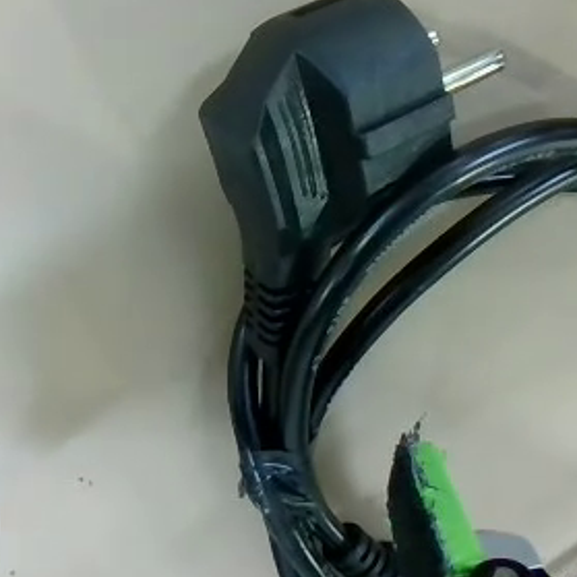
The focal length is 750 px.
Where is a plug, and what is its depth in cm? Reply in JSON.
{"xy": [333, 104], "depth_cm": 11.4}
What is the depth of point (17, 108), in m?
0.15
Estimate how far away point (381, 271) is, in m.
0.16
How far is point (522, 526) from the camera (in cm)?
18.3
